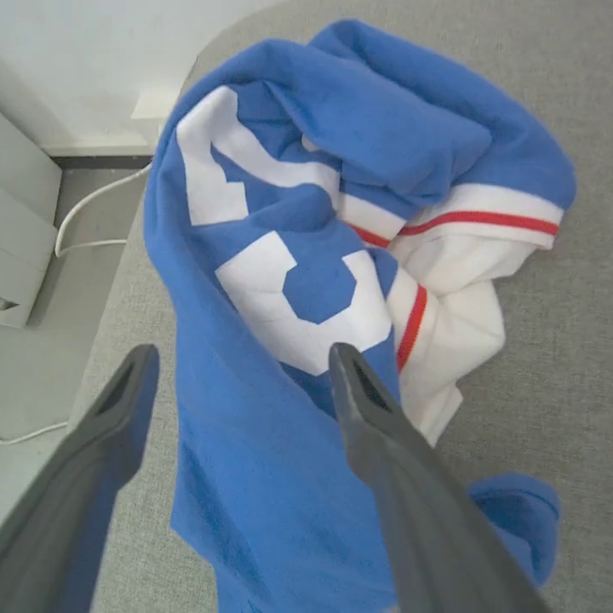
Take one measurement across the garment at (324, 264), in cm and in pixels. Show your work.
Real size ≈ 22.9 cm
Edge pixels: (197, 551), (420, 48)
Size in pixels = √((420 − 197)² + (551 − 48)²) = 550 px
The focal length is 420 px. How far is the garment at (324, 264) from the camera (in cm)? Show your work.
Distance = focal length × real size ÷ size in pixels = 420 × 22.9 ÷ 550 = 17.5 cm
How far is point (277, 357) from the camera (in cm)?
15.1
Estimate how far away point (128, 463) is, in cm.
8.0
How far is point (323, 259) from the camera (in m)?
0.155
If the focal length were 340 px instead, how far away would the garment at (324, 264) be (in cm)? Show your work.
Distance = focal length × real size ÷ size in pixels = 340 × 22.9 ÷ 550 = 14.2 cm
